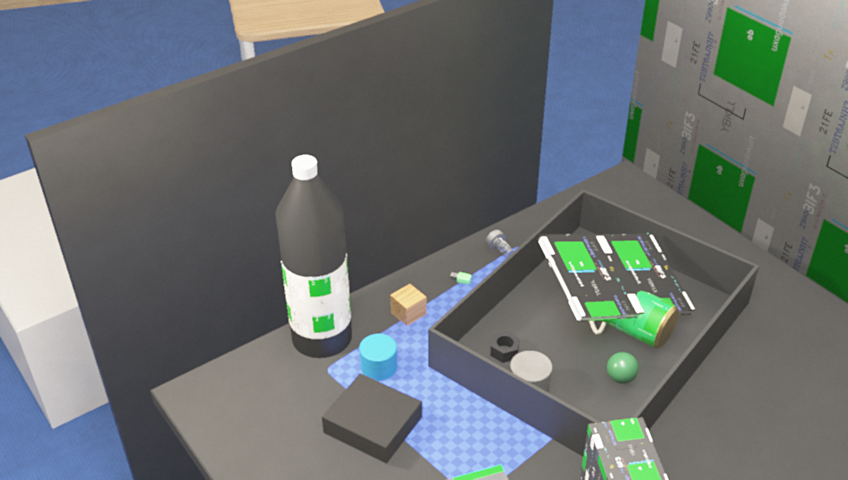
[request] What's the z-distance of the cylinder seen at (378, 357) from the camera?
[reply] 1.37 m
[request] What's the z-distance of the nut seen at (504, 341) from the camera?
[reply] 1.43 m
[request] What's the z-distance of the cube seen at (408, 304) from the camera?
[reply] 1.46 m
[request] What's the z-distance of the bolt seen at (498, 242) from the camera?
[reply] 1.59 m
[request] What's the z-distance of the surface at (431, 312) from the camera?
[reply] 1.50 m
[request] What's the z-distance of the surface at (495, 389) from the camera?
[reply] 1.34 m
